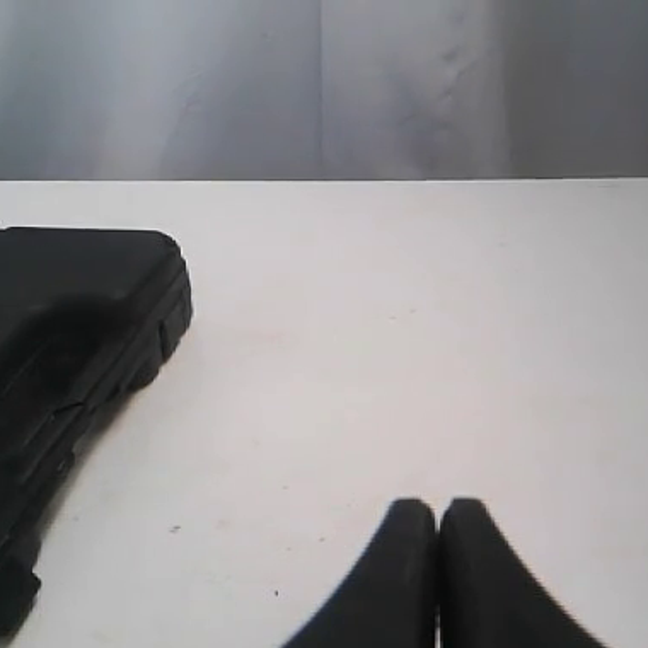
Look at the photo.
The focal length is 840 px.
From the tips of the fingers, how far is it to the case at (x=2, y=393) (inches)?
12.6
